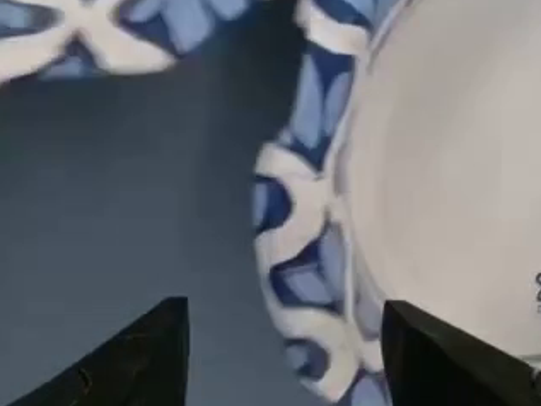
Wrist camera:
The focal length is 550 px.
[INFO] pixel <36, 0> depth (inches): 4.1
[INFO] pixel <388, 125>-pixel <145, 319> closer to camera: pixel <145, 319>
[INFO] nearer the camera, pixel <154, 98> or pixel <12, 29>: pixel <12, 29>
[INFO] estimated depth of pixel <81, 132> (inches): 5.6
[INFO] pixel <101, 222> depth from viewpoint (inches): 5.8
